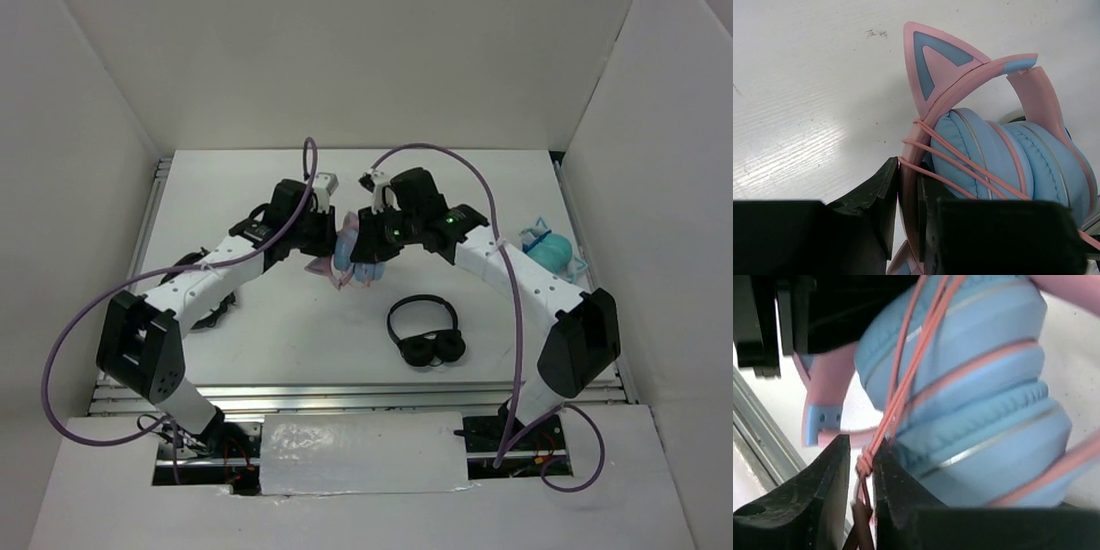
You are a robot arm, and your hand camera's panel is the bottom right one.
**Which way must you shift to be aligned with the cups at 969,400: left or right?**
right

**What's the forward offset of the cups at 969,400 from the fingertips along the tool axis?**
about 5 mm

